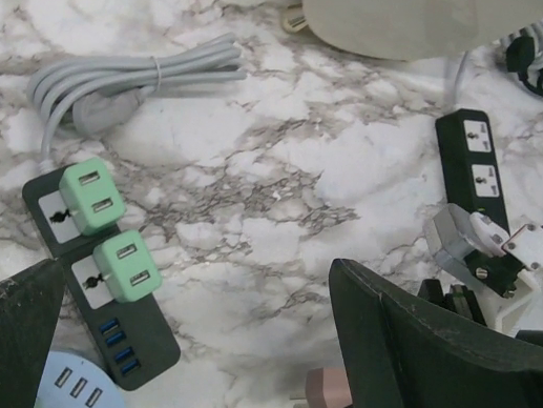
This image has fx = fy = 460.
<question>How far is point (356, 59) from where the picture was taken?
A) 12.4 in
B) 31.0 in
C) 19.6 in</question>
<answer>C</answer>
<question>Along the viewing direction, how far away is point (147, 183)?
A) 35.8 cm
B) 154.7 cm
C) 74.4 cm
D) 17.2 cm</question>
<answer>A</answer>
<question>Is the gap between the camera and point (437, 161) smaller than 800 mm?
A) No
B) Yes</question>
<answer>B</answer>
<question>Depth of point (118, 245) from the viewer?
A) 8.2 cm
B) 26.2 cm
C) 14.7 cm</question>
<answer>B</answer>
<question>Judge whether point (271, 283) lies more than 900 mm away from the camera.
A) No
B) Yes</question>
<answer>A</answer>
